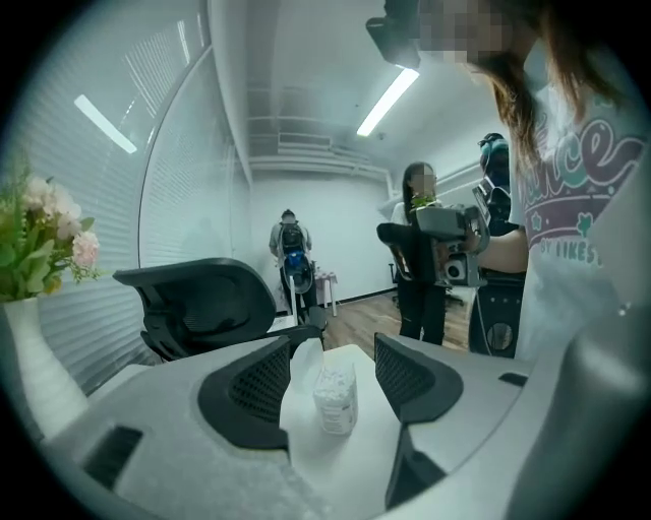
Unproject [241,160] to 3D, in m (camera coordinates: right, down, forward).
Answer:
(-1.191, -1.350, 1.678)

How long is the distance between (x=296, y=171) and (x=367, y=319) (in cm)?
299.4

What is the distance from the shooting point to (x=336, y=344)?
5.382 feet

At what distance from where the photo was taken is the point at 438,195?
237.1 centimetres

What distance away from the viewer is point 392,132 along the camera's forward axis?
2285 mm

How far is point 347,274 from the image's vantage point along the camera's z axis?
3060 mm

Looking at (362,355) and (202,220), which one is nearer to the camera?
(362,355)

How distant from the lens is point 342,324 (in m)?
2.159

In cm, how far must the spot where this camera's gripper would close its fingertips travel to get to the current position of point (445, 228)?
15.3

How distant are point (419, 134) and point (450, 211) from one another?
11.849 feet

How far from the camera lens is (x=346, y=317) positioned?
2394 millimetres

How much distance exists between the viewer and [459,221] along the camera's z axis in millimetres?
149

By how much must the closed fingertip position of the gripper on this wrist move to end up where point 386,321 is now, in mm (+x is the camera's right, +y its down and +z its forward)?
(788, 813, 1944)

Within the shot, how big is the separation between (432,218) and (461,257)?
94 mm

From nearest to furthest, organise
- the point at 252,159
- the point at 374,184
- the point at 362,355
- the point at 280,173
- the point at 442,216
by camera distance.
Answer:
1. the point at 442,216
2. the point at 362,355
3. the point at 252,159
4. the point at 280,173
5. the point at 374,184

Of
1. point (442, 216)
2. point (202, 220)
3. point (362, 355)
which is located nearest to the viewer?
point (442, 216)

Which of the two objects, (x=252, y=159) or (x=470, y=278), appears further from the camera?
(x=252, y=159)

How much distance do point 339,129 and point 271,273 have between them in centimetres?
289.4

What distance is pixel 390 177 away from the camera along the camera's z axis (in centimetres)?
296.2

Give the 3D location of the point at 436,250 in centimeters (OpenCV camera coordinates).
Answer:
(16.3, -1.7, 20.8)

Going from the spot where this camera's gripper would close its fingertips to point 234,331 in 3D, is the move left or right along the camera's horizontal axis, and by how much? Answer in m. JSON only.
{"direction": "left", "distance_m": 0.184}

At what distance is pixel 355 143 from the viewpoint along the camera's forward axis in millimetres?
2600

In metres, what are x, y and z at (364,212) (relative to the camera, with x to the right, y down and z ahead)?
(0.741, -1.057, 3.208)

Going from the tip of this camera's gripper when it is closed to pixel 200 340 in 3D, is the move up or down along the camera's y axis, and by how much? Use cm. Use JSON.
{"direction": "down", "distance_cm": 9.1}

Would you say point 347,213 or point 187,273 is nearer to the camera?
point 187,273

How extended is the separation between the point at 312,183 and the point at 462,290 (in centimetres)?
347.6

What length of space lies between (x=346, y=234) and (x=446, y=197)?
201.0cm
